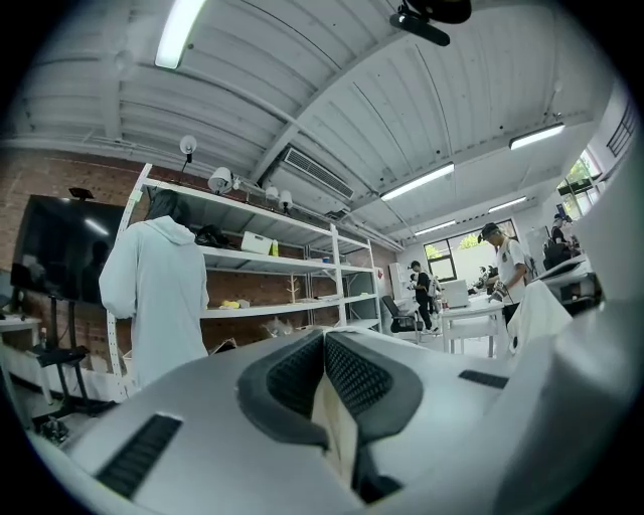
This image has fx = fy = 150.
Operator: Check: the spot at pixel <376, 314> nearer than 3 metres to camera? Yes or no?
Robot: Yes
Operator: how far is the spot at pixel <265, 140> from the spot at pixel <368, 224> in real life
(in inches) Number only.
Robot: 123.4
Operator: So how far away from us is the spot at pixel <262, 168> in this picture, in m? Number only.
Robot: 1.654
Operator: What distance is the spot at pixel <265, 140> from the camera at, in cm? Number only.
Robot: 144.7
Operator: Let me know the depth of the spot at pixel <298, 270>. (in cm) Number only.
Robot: 174.3
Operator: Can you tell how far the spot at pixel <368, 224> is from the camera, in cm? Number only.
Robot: 388.7
